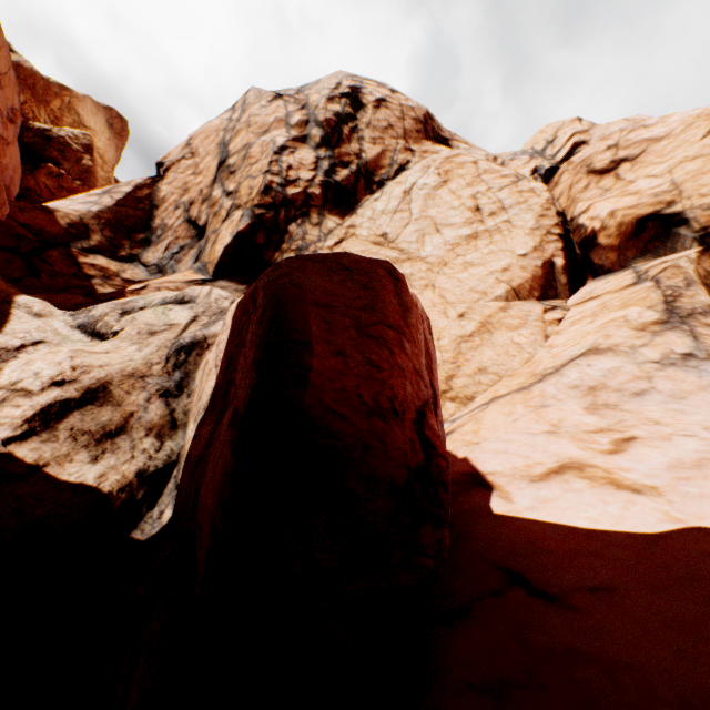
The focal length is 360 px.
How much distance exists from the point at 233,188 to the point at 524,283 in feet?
48.2

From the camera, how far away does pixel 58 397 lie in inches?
175

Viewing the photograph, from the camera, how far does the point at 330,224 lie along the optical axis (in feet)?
55.0

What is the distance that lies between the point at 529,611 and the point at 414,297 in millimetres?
3231

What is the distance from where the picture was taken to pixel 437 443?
2471mm

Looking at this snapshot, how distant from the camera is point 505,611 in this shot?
2.91 m

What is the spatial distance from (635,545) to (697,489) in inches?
54.4

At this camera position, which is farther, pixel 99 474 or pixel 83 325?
pixel 83 325

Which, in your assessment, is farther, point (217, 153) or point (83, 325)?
point (217, 153)

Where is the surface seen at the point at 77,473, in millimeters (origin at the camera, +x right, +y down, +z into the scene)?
(-3195, 1359, 4082)

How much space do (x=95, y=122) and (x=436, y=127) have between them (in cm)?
5686

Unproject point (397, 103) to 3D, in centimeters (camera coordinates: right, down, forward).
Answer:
(253, -1491, 2106)

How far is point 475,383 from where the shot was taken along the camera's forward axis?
9.77 metres

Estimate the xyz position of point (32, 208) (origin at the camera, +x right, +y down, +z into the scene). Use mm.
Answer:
(-15135, -6903, 16672)

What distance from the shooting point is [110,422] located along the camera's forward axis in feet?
15.3

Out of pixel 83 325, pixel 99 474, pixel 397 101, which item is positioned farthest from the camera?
pixel 397 101

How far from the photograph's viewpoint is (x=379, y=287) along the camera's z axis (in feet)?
10.4

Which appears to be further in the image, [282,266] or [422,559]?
[282,266]

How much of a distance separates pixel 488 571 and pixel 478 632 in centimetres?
65

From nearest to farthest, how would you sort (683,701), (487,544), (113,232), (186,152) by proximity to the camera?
(683,701) < (487,544) < (113,232) < (186,152)

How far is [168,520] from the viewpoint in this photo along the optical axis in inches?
165

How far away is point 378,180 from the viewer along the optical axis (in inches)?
749

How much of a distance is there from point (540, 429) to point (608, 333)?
4.05m
